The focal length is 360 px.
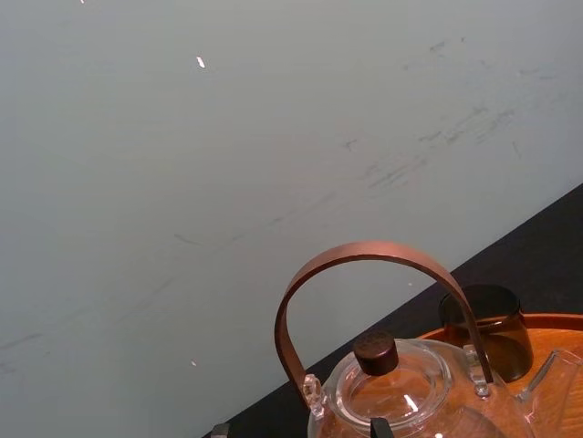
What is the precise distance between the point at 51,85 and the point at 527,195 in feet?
2.001

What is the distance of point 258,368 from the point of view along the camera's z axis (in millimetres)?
464

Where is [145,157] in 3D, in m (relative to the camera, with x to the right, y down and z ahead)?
(-0.148, -0.063, 0.368)

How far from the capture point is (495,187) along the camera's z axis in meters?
0.503

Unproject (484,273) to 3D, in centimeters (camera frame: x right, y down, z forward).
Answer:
(25.2, 7.1, 47.0)

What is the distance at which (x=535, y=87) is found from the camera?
0.490m

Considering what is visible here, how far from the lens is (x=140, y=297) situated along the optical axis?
0.401 meters

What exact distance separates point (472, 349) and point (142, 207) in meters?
0.324

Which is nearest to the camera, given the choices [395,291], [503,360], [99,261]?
[503,360]

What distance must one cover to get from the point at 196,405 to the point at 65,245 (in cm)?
25.2

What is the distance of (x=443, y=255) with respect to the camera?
504 millimetres

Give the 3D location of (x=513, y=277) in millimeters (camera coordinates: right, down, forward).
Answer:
(270, 72, 436)

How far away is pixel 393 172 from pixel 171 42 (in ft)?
0.947

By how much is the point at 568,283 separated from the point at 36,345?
0.574 meters

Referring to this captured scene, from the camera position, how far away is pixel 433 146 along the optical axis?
18.18 inches

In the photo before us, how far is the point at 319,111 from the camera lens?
1.337 ft

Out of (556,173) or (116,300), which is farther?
(556,173)

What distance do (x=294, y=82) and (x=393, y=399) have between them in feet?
1.048

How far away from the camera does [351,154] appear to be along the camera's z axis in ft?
1.414

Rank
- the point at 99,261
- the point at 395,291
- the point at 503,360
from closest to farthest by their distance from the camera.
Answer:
the point at 503,360
the point at 99,261
the point at 395,291

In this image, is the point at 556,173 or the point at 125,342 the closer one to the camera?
the point at 125,342

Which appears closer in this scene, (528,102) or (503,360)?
(503,360)

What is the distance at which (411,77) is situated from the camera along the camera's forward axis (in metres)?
0.431
